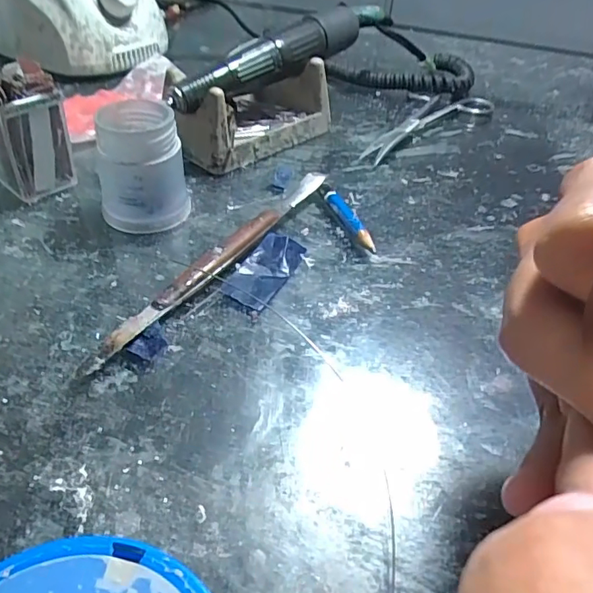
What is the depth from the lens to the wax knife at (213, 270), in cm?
23.8
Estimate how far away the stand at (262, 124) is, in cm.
32.3
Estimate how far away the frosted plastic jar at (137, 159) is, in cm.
25.5
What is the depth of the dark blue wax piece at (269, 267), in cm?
23.6
